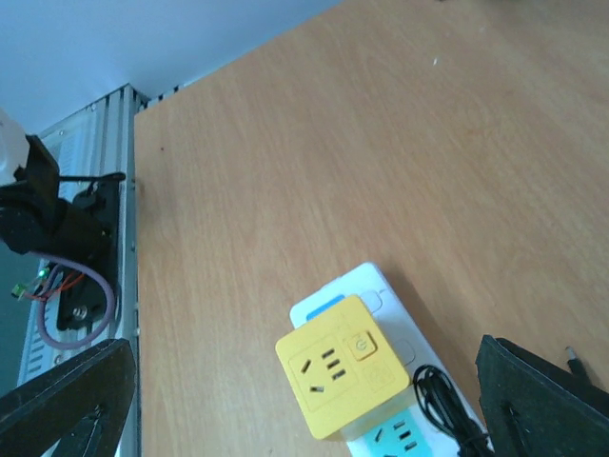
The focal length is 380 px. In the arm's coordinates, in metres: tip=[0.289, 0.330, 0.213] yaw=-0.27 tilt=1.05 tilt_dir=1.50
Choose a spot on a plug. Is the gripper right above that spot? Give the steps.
Plug: pixel (347, 378)
Spot straight below the gripper: (378, 410)
Error right in the picture ≈ -0.014 m
Error up in the picture ≈ 0.016 m
Picture right, in the arm's axes = (cos(yaw), sin(yaw)) = (cos(-0.27), sin(-0.27)) = (0.964, -0.267)
Picture up, in the arm's axes = (-sin(yaw), cos(yaw)) = (0.267, 0.964)
Move = error right × picture right + error up × picture up = -0.014 × (0.964, -0.267) + 0.016 × (0.267, 0.964) = (-0.009, 0.019) m
Target = tip + move = (0.289, 0.330) + (-0.009, 0.019) = (0.280, 0.349) m
Distance to move = √((-0.009)² + 0.019²) = 0.021 m
Lined up (within 0.02 m)? 0.021 ≥ 0.02, so no
